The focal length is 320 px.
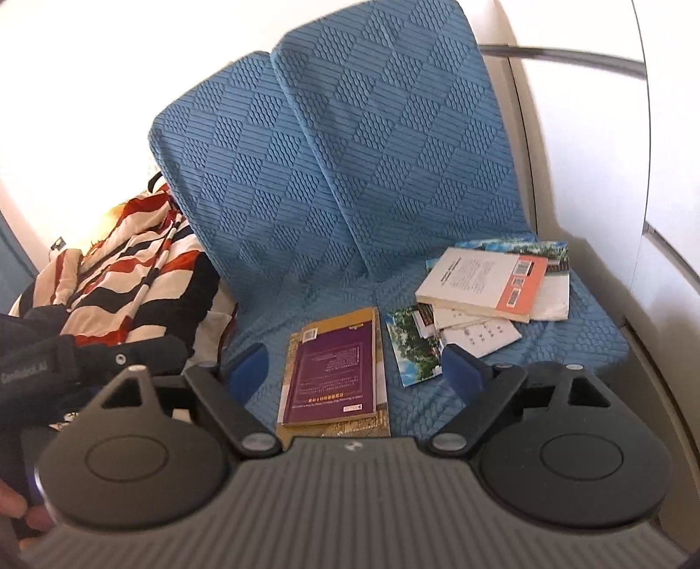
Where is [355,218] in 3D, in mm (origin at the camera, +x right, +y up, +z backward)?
(1, 97, -631)

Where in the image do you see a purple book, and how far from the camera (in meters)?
(334,381), 0.506 meters

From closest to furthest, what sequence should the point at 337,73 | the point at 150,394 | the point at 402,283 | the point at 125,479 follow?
the point at 125,479, the point at 150,394, the point at 337,73, the point at 402,283

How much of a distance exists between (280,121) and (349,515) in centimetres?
62.4

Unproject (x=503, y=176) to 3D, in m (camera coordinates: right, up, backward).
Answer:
(0.300, 0.182, -0.577)

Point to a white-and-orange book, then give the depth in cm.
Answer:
[481, 280], 55.3 cm

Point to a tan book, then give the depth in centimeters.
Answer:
(380, 426), 41.8 centimeters

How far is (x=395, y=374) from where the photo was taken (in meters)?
0.494

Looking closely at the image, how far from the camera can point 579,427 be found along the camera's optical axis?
0.163 ft

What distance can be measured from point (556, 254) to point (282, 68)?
60.8 centimetres

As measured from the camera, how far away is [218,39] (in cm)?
105.8

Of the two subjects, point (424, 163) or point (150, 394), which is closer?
point (150, 394)

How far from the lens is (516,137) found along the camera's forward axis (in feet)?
2.077

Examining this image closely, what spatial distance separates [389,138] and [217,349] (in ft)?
1.958

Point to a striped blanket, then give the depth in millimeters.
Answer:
(131, 271), 846 millimeters

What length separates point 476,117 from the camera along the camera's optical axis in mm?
522

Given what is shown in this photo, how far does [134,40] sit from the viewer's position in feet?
3.280

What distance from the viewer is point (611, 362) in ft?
1.075

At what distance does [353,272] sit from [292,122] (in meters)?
0.351

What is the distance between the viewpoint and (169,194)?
1.317m

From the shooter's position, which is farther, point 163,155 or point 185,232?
point 185,232
